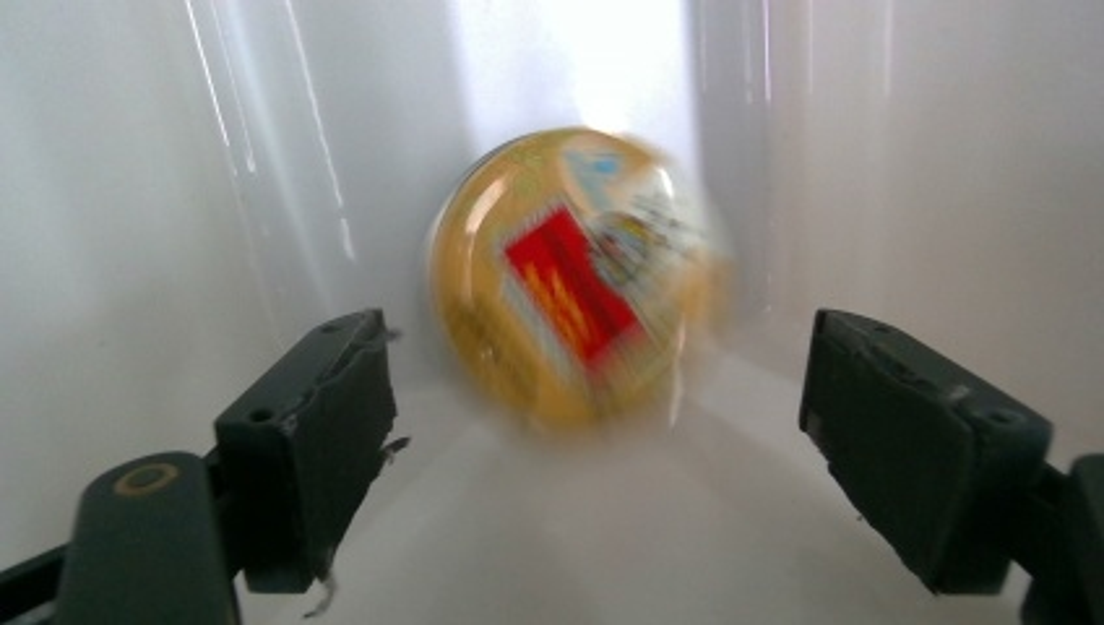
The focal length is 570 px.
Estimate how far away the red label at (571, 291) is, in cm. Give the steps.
Actual size ≈ 1.8 cm
Opposite edges: (542, 313), (594, 274)
Size in the image = sqrt((594 - 542)^2 + (313 - 274)^2) = 65 px
Depth = focal length * actual size / size in the image = 570 * 1.8 / 65 = 15.8 cm
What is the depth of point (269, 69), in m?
0.144
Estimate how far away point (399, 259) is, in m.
0.161
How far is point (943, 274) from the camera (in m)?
0.184
